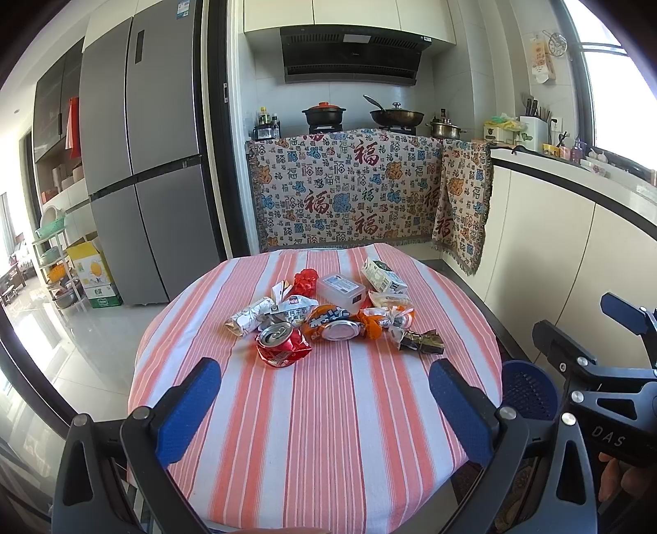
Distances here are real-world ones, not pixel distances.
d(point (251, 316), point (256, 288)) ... 0.154 meters
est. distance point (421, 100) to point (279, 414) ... 1.923 meters
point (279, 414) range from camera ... 0.281 meters
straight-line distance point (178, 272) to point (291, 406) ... 1.176 meters
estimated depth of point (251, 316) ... 0.394 meters
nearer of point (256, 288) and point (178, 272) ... Point (256, 288)
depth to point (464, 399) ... 0.074 meters
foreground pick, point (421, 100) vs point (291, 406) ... Point (291, 406)
